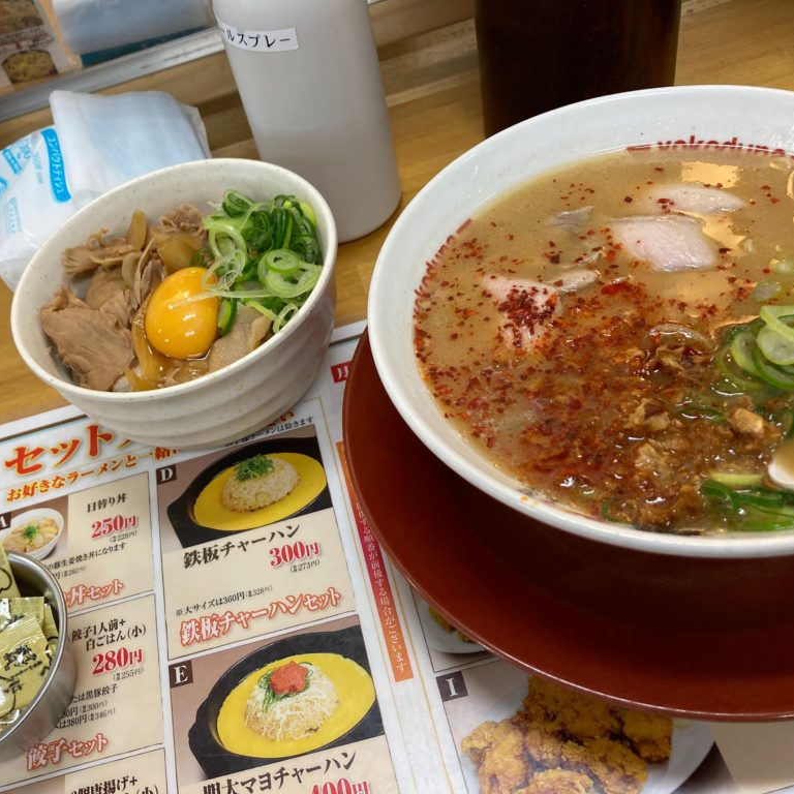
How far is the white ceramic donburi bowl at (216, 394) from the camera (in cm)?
33.4
